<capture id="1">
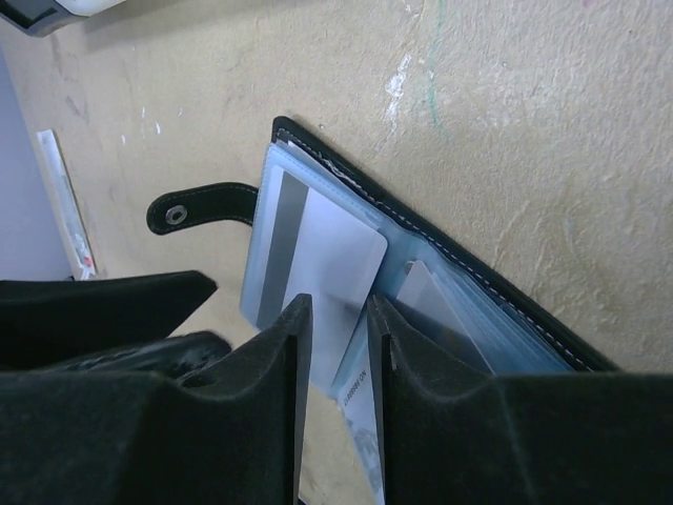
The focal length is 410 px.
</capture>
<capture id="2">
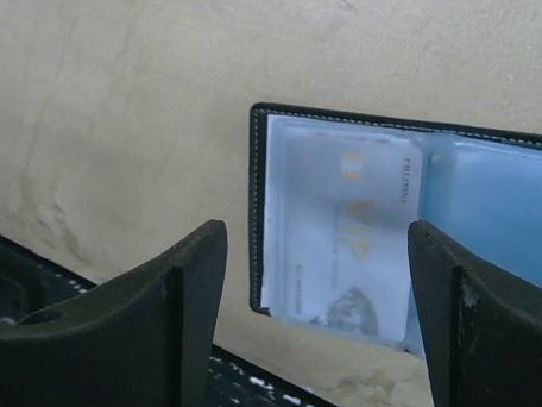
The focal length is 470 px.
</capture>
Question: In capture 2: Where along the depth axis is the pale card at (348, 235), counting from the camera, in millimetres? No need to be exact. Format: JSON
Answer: {"estimate_mm": 194}

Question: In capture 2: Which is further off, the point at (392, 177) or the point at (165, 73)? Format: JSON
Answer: {"estimate": "point at (165, 73)"}

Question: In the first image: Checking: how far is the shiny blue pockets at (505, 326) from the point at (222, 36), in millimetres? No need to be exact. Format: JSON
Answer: {"estimate_mm": 164}

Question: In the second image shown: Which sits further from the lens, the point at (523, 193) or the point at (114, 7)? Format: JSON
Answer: {"estimate": "point at (114, 7)"}

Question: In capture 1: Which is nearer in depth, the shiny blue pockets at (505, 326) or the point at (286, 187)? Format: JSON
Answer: {"estimate": "shiny blue pockets at (505, 326)"}

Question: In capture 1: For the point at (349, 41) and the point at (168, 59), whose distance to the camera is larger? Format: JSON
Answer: {"estimate": "point at (168, 59)"}

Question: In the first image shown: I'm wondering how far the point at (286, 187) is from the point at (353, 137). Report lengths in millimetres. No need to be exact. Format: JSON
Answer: {"estimate_mm": 33}

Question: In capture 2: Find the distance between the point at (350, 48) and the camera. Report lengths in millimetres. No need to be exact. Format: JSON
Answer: {"estimate_mm": 180}

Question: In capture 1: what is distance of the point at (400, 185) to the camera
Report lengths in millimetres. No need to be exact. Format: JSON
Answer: {"estimate_mm": 132}

